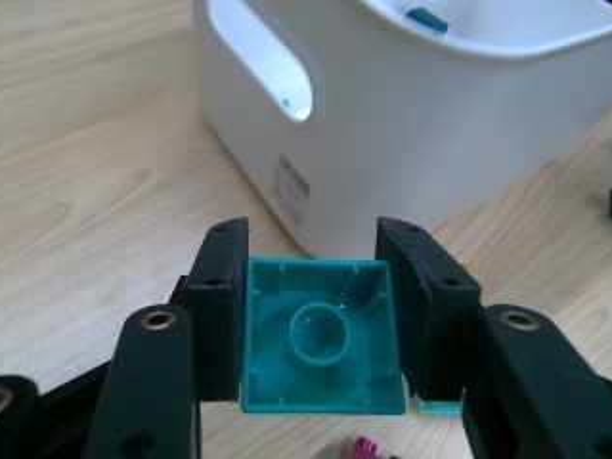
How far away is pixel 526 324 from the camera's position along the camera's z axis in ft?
0.233

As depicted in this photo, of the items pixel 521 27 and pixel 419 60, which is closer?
pixel 419 60

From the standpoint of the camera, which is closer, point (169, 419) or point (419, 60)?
point (169, 419)

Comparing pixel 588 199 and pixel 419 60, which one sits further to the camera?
pixel 588 199

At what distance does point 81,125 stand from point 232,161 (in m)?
0.100

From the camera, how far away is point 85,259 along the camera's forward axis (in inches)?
8.32

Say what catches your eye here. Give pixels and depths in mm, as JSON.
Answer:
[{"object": "teal plastic building block", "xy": [322, 337], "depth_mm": 89}]

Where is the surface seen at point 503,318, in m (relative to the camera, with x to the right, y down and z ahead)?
(0.033, 0.015, 0.072)

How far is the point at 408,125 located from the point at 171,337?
103mm

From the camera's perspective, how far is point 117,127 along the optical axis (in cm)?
26.2

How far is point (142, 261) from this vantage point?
8.57 inches

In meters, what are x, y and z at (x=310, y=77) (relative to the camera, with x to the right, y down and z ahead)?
(0.001, -0.054, 0.149)

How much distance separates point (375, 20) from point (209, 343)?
0.311ft

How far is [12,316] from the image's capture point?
0.189 metres

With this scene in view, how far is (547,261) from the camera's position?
0.278 meters

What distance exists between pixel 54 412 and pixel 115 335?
0.150 m

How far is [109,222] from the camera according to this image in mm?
225

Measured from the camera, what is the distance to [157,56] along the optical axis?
0.999 ft
